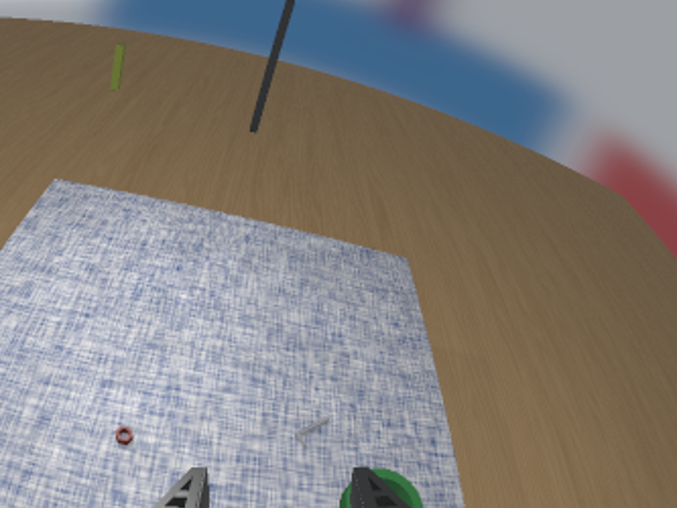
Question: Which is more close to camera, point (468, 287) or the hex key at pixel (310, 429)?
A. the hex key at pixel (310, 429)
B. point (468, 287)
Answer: A. the hex key at pixel (310, 429)

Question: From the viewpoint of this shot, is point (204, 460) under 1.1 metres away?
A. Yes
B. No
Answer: A. Yes

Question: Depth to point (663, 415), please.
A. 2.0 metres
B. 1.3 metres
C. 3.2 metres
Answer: A. 2.0 metres

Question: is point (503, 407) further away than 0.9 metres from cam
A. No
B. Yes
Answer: B. Yes

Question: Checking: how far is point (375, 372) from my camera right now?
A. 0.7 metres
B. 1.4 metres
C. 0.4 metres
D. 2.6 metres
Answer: A. 0.7 metres

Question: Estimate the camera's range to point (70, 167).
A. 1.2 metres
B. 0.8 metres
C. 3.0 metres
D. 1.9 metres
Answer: D. 1.9 metres

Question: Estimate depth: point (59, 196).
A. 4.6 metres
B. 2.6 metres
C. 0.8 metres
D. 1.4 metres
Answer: C. 0.8 metres

